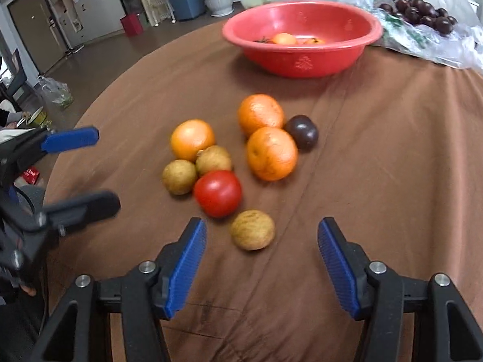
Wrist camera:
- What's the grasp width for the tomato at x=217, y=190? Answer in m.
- 0.030 meters
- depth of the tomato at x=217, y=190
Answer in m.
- 0.147 meters
